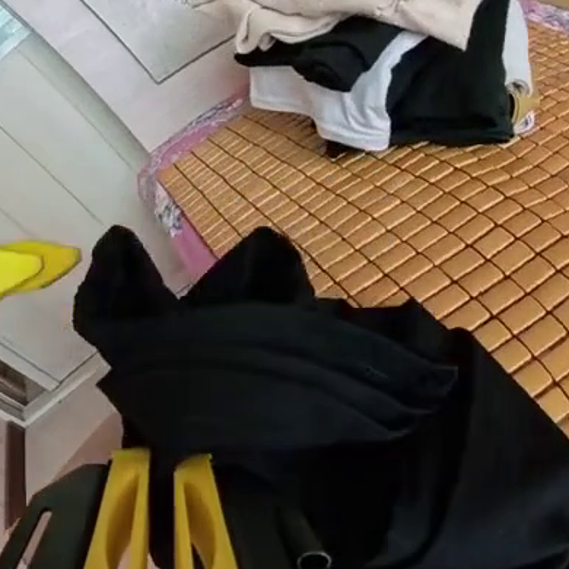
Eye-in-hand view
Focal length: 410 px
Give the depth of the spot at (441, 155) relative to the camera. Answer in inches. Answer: 22.2
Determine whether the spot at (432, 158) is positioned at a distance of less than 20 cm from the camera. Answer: No.
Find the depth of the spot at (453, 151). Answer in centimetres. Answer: 56.2
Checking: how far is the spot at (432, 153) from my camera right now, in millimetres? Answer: 573
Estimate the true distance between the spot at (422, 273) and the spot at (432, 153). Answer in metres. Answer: 0.217
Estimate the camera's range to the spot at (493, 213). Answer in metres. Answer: 0.466
